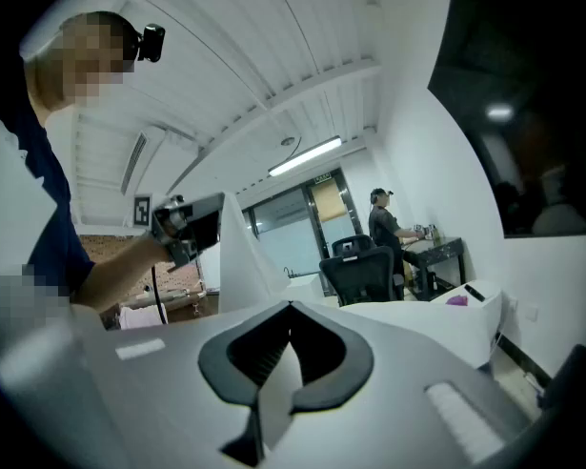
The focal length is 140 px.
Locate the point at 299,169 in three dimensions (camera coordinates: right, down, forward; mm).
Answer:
(139, -1355, 2823)

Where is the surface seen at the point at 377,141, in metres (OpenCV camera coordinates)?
(1.484, -1.618, 2.033)

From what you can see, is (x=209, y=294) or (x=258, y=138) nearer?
(x=258, y=138)

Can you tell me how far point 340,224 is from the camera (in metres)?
2.93

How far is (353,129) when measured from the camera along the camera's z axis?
2086mm

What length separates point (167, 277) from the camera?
3111mm

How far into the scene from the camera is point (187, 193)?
8.471 ft

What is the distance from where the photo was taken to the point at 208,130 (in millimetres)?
1441

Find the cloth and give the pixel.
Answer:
(143, 317)

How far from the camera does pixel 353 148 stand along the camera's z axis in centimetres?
238.8

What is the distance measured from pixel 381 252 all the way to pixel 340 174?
2546mm

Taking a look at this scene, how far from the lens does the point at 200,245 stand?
0.25 meters

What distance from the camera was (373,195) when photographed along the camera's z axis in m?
1.63

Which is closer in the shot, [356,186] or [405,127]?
[405,127]

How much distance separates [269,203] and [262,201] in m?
0.21

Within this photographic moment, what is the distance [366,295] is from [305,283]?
1.64 metres

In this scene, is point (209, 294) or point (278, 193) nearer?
point (209, 294)

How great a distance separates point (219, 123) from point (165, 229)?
1975 millimetres
